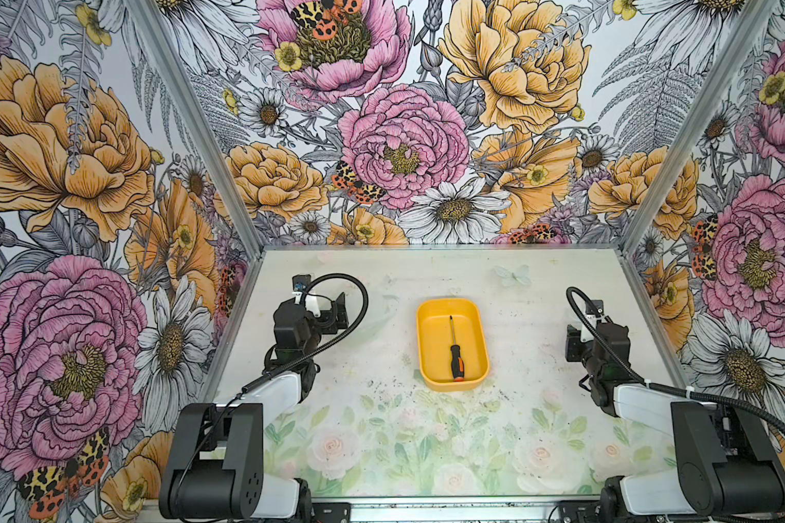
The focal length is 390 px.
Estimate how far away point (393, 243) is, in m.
1.272
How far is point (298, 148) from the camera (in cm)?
101.4
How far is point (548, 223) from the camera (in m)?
1.218
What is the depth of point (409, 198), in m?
1.139
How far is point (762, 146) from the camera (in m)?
0.782
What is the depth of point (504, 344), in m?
1.004
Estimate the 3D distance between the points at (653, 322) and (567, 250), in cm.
32.7
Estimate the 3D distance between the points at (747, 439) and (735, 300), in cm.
48.9
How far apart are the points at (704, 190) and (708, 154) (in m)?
0.084
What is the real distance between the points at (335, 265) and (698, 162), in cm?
101.0
